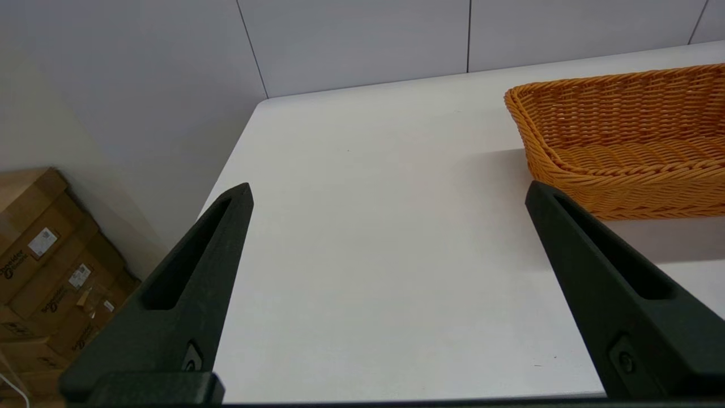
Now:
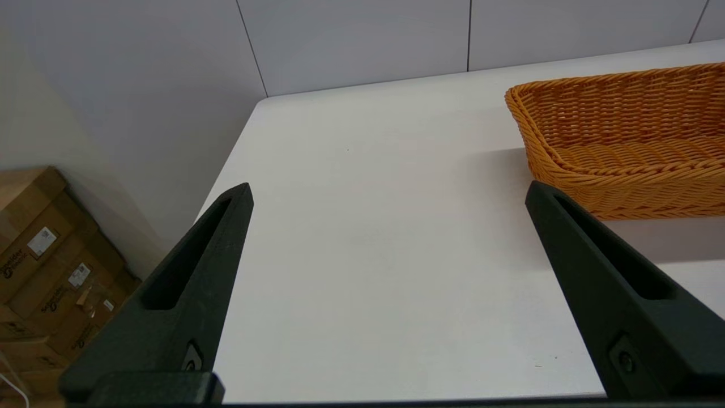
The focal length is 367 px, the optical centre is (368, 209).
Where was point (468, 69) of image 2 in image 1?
[467, 70]
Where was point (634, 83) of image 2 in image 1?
[633, 84]
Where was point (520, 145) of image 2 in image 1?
[519, 146]
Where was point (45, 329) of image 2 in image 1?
[45, 330]
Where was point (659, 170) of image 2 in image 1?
[658, 170]
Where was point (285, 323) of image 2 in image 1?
[286, 323]
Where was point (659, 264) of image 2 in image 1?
[659, 264]
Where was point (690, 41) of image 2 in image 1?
[689, 42]
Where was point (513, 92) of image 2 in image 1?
[512, 93]
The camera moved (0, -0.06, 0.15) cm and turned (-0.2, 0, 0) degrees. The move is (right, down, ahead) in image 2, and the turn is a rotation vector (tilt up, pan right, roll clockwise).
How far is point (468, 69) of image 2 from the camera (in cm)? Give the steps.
Same point in image 1: (467, 70)
Lens distortion: small
Corrected for the turn = (467, 70) rotated by (0.2, 0, 0) degrees = (467, 69)
Disparity in x = 467 − 468 = -1 px, too small to triangulate
Estimated depth ≈ 71.3 cm
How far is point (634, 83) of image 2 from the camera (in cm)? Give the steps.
Same point in image 1: (633, 84)
Lens distortion: small
Corrected for the turn = (633, 84) rotated by (0.2, 0, 0) degrees = (633, 83)
Disparity in x = 633 − 634 = -1 px, too small to triangulate
Estimated depth ≈ 42.4 cm
